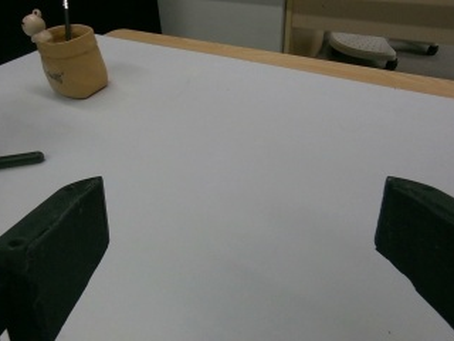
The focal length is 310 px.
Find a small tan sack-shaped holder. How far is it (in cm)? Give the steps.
Position in the image: (71, 57)
Endpoints: (60, 26), (84, 96)
Span in the image = √((84 - 60)² + (96 - 26)²) = 74 px
Real span ≈ 10.1 cm
Distance from the camera = focal length · real span / span in the image = 310 · 10.1 / 74 = 42.3 cm
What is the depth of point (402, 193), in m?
0.085
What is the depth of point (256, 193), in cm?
26.4
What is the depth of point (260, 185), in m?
0.272
